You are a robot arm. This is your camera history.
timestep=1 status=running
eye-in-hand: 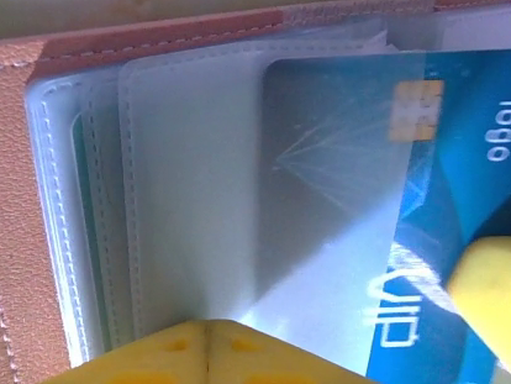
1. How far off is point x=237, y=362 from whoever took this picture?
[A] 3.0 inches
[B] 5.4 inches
[A] 3.0 inches
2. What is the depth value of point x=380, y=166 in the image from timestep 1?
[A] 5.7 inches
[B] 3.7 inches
[B] 3.7 inches
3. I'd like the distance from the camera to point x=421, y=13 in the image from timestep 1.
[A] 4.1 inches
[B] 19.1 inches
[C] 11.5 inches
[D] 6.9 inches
[A] 4.1 inches
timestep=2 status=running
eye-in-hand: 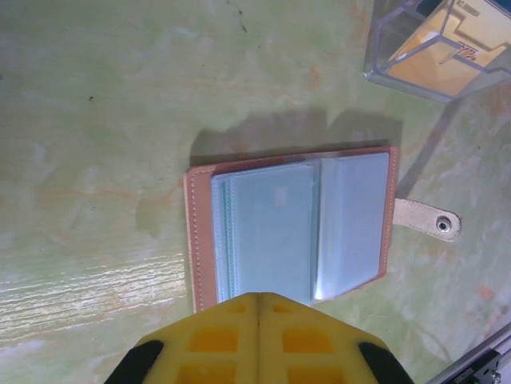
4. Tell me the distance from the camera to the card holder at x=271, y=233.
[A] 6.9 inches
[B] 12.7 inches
[A] 6.9 inches
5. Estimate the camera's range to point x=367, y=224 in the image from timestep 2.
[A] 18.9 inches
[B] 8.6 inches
[B] 8.6 inches
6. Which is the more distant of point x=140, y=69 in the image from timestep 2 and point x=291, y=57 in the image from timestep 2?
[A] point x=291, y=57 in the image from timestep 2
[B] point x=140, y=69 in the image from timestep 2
[A] point x=291, y=57 in the image from timestep 2
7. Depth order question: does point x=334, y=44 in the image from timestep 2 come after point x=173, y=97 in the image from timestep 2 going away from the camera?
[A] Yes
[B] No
[A] Yes
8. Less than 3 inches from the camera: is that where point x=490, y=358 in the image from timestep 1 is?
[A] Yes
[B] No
[B] No
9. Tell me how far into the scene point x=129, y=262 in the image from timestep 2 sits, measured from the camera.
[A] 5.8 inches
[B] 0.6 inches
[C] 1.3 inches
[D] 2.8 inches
[A] 5.8 inches
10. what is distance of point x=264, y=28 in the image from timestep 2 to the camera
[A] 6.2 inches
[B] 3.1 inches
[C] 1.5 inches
[A] 6.2 inches
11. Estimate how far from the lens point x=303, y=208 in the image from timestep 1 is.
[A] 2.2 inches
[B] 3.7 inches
[B] 3.7 inches
